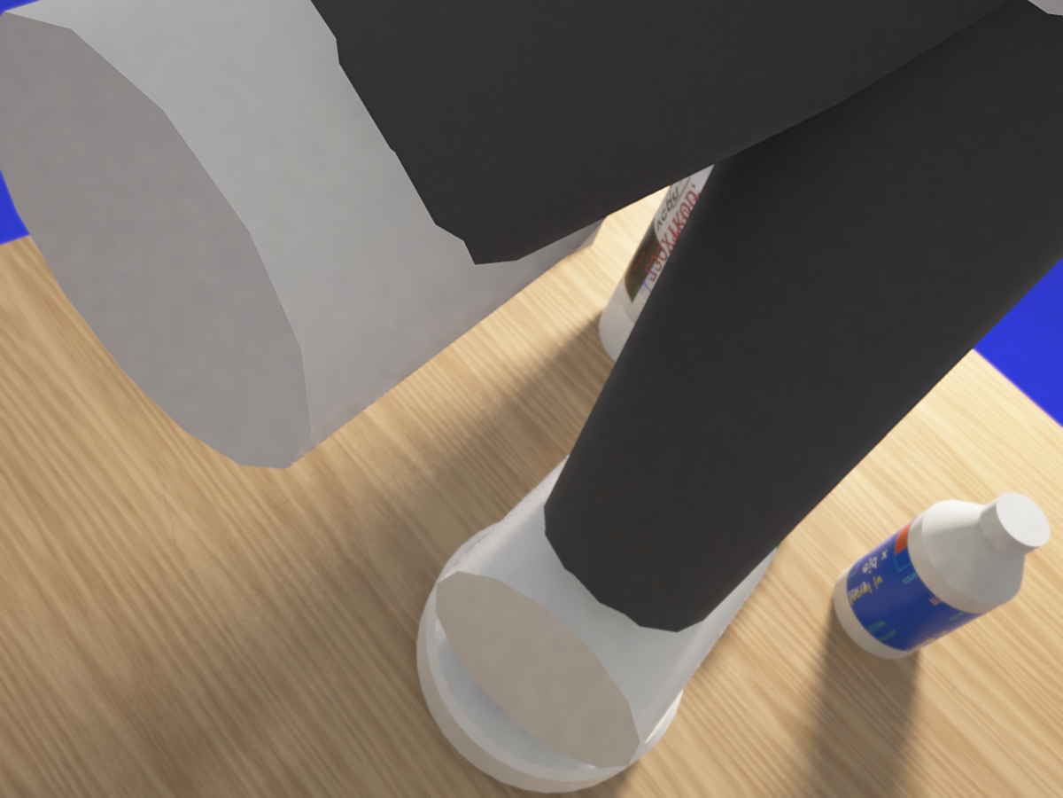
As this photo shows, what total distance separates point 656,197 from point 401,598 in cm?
39.6

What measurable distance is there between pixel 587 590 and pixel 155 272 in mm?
203

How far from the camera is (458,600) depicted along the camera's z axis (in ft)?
1.21

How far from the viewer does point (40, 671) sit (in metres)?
0.41

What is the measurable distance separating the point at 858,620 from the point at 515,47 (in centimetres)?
46.1

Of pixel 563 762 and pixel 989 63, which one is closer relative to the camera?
pixel 989 63

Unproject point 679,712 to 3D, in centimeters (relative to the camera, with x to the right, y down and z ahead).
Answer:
(8.0, 16.8, 48.3)

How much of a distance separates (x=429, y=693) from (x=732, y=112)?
34.9 cm

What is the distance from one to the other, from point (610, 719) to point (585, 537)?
0.255 ft

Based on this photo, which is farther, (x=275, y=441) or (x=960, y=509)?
(x=960, y=509)

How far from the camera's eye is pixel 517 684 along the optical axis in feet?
1.24

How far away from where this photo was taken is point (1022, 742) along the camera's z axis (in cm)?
53.0

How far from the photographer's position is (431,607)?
1.455ft

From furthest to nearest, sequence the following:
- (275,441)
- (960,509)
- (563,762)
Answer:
(960,509) > (563,762) > (275,441)

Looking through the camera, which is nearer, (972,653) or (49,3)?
(49,3)

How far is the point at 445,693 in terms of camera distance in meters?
0.42

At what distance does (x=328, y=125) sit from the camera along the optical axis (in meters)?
0.17

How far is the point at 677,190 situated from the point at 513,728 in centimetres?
30.1

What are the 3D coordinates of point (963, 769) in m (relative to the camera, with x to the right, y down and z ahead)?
(0.245, 0.210, 0.510)

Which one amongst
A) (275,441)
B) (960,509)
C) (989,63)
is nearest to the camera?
(989,63)

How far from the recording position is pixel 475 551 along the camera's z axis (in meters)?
0.36

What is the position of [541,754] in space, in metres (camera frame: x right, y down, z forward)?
(0.005, 0.164, 0.416)

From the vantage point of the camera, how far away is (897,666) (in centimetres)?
53.6
